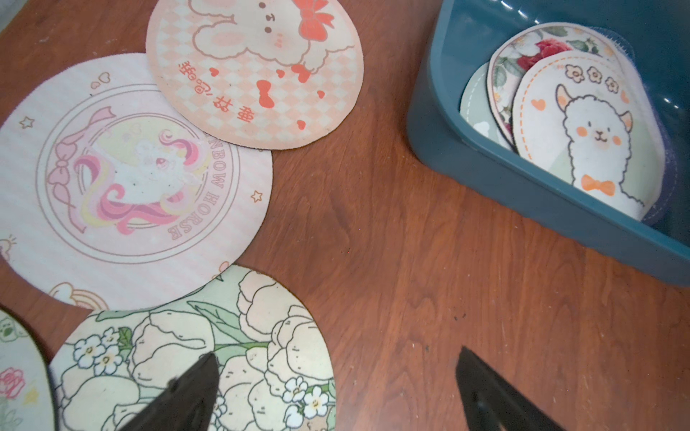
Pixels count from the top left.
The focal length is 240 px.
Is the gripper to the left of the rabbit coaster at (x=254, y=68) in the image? nope
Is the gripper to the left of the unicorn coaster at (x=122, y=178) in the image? nope
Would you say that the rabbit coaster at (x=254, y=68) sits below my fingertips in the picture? nope
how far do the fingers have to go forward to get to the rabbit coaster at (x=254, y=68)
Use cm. 17.1 cm
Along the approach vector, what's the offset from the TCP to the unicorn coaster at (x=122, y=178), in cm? 10.0 cm
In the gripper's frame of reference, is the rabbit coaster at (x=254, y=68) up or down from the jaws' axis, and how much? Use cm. up: 10.4 cm
